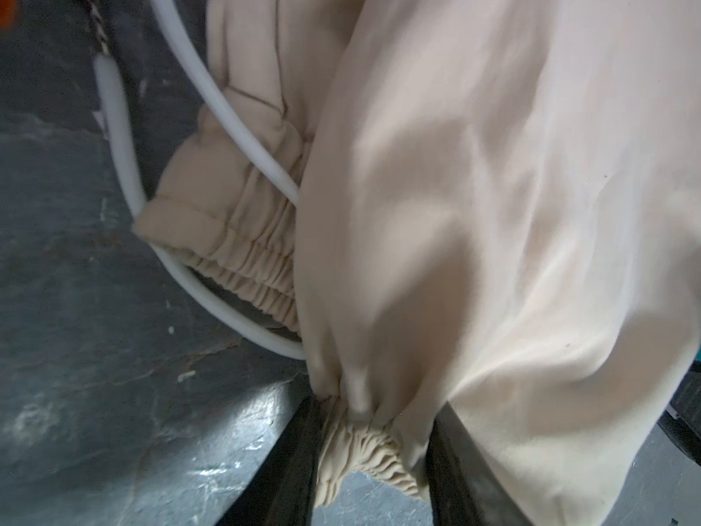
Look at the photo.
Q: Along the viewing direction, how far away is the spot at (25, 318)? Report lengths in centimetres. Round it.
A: 8 cm
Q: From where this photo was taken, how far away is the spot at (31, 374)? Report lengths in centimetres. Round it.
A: 8 cm
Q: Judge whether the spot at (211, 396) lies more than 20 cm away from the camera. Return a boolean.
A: False
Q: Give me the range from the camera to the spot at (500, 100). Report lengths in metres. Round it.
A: 0.08 m
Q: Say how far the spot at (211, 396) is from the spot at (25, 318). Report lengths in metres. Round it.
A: 0.05 m
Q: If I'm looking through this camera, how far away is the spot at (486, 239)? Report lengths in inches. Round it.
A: 3 in
